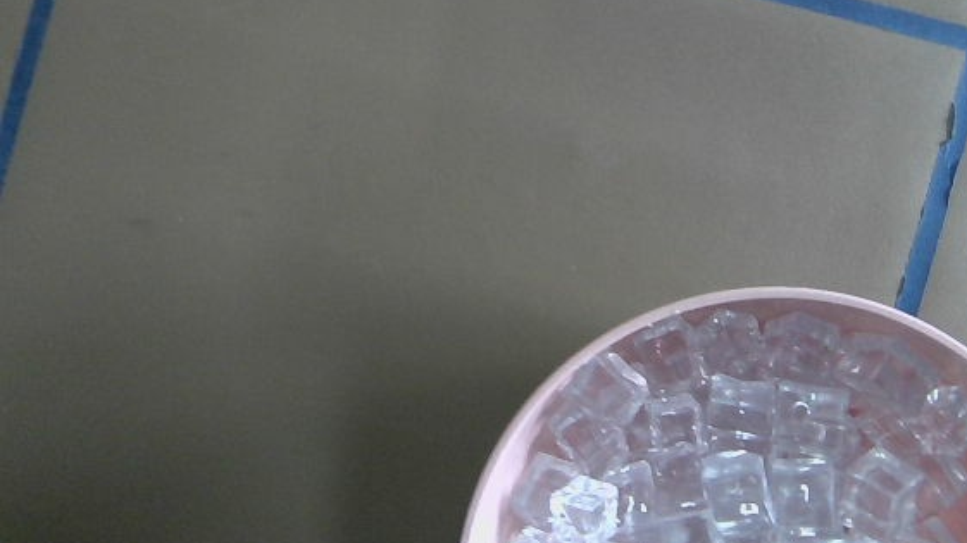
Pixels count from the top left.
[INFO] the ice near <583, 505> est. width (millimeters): 24
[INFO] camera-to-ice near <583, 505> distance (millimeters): 285
